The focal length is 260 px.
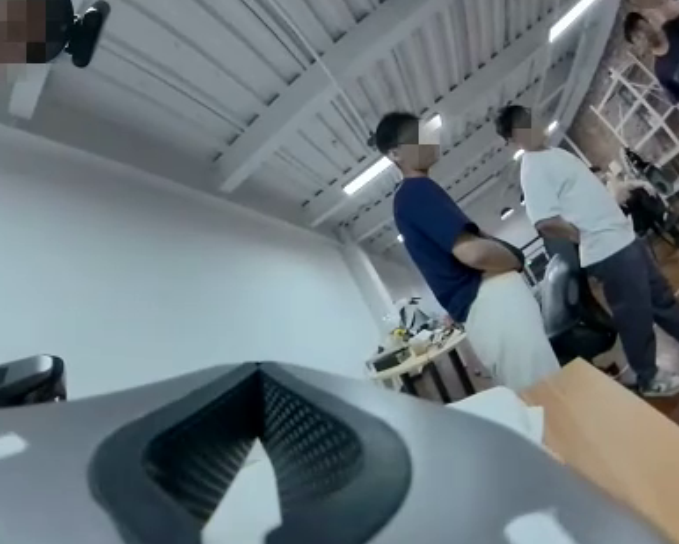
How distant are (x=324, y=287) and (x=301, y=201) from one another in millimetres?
1280

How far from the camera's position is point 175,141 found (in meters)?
1.740

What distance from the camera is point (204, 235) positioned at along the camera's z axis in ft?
6.333

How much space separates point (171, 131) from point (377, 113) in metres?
2.219

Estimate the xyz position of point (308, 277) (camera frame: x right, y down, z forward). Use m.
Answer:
(-0.365, 0.068, 3.217)

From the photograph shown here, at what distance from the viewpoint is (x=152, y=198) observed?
1.573m

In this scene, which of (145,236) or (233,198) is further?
(233,198)

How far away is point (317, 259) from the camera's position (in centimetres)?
372.4

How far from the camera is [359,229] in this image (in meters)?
5.211

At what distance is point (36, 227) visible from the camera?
2.454 ft

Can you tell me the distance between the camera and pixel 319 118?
94.43 inches

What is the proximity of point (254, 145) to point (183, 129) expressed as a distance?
0.615m

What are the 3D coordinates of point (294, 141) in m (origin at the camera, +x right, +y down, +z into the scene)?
(-0.416, -1.347, 2.519)

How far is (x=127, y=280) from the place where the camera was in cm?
116.8

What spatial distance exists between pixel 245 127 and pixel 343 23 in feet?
3.950

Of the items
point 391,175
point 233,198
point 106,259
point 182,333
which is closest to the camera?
point 106,259

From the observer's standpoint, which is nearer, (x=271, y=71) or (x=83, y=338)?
(x=83, y=338)

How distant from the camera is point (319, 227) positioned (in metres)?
4.243

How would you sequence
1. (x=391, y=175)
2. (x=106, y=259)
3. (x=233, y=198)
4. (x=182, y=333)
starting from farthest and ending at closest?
(x=391, y=175) → (x=233, y=198) → (x=182, y=333) → (x=106, y=259)

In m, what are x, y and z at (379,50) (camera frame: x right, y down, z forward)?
(0.397, -1.611, 1.630)

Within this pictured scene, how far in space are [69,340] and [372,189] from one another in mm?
4360

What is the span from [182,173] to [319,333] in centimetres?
203.1

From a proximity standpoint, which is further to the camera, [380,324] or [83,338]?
[380,324]
